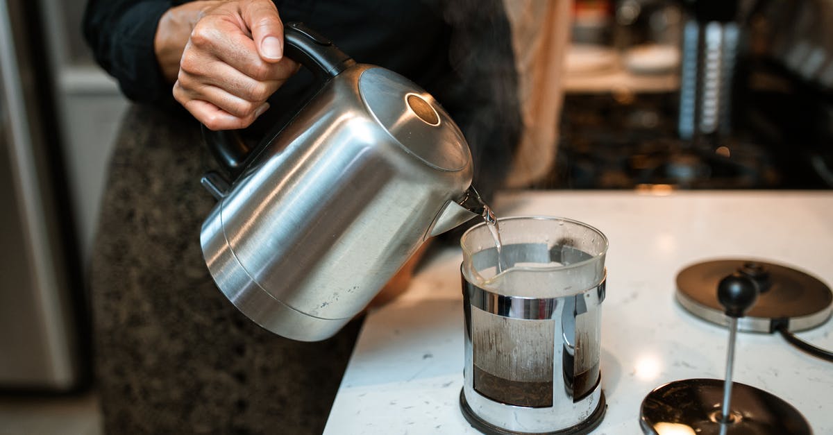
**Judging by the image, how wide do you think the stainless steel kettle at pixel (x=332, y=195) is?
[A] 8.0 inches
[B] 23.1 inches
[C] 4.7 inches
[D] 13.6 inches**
[A] 8.0 inches

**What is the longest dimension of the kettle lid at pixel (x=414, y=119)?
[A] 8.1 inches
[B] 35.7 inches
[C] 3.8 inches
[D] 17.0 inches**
[C] 3.8 inches

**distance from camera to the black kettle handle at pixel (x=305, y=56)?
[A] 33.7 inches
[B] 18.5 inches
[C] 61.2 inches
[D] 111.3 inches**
[A] 33.7 inches

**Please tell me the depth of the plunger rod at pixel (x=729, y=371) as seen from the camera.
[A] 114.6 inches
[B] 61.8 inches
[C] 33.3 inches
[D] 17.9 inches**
[C] 33.3 inches

